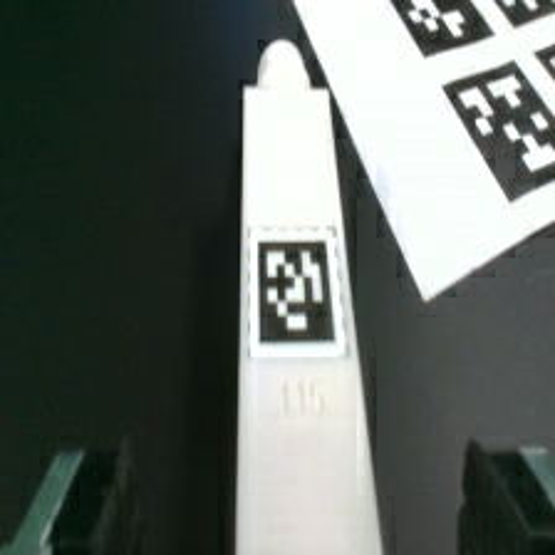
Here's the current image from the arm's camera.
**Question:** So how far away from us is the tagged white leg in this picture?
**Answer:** 10.4 centimetres

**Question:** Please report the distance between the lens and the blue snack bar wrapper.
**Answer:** I can't answer that: there isn't a blue snack bar wrapper in the photo.

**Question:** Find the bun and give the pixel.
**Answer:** I don't see a bun.

